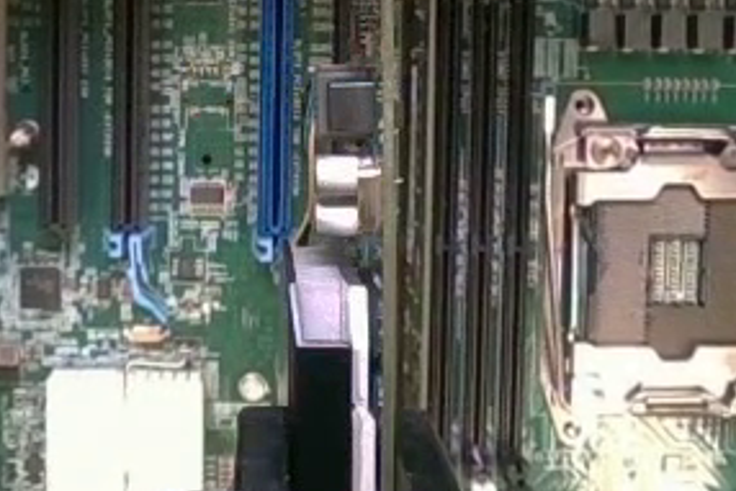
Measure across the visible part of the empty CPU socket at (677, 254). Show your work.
Real span ≈ 8.2 cm
Endpoints: (673, 412), (681, 127)
Apparent span = √((681 − 673)² + (412 − 127)²) = 285 px
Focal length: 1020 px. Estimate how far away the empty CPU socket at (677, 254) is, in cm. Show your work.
Distance from the camera = focal length × real span / apparent span = 1020 × 8.2 / 285 = 29.3 cm
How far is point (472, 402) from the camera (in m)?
0.291
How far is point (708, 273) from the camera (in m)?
0.289
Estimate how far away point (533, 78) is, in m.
0.285
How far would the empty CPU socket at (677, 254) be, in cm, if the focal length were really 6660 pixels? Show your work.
Distance from the camera = focal length × real span / apparent span = 6660 × 8.2 / 285 = 191.6 cm
